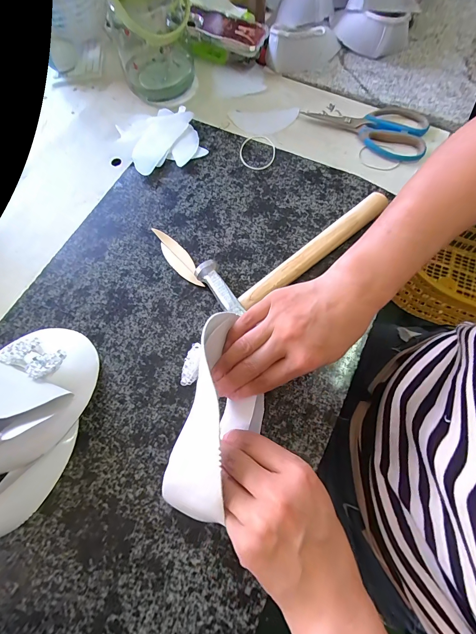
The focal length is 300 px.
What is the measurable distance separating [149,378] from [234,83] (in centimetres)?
49.9

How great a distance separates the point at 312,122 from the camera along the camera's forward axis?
44.9 cm

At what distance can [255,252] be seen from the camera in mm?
363

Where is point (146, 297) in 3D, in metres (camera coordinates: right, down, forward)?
(-0.110, -0.024, 0.347)

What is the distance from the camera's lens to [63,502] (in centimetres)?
28.4

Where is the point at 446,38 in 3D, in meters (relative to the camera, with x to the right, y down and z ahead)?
(0.361, -0.486, 0.492)

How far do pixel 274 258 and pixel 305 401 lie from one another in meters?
0.167

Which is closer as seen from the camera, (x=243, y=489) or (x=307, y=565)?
(x=307, y=565)

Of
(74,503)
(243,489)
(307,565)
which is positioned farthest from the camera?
(74,503)

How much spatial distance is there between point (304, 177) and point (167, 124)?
22.4 cm

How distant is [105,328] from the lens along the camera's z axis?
336 mm

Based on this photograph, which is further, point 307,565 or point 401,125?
point 401,125

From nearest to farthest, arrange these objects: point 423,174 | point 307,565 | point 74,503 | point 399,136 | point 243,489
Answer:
point 307,565, point 243,489, point 423,174, point 74,503, point 399,136

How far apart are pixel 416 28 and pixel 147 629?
0.882m

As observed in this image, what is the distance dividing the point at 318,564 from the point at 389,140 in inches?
20.14

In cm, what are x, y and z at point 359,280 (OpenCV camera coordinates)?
(10.3, -3.3, 25.5)

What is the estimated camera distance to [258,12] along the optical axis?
0.544 meters

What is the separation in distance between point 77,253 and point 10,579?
326mm

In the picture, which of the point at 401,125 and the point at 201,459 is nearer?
the point at 201,459

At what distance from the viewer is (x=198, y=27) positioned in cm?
47.2

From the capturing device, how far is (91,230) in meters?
0.377

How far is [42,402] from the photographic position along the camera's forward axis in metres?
0.253

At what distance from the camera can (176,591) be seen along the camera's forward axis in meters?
0.264
